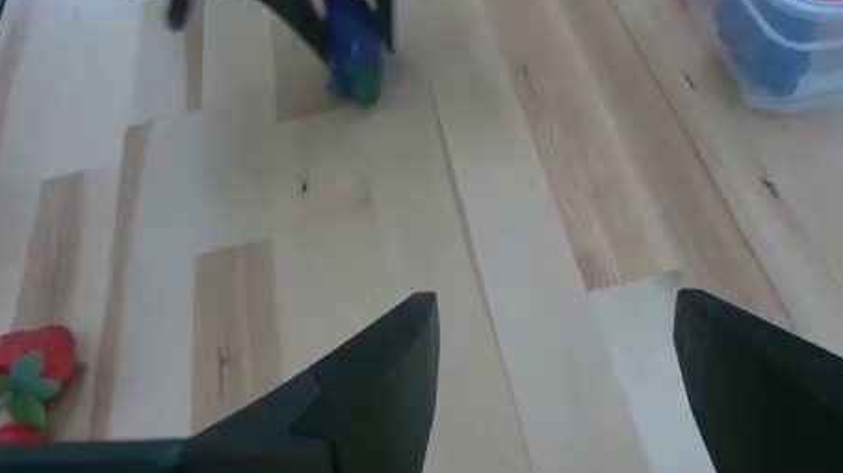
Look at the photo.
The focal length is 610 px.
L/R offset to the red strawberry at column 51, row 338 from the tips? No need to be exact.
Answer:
left: 20 cm
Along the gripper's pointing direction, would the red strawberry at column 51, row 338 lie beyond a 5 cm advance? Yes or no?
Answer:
yes
